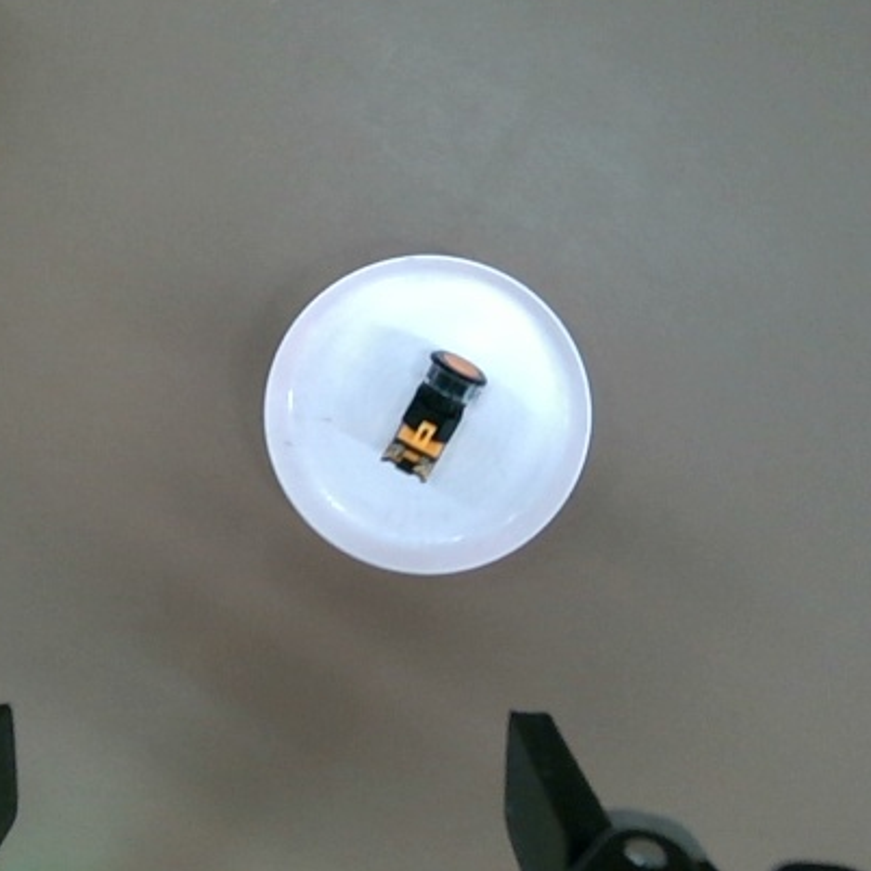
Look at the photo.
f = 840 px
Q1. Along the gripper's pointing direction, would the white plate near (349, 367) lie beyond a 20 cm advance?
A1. yes

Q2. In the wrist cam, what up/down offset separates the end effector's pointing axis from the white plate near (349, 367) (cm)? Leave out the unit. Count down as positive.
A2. -5.5

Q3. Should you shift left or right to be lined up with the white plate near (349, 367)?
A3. right

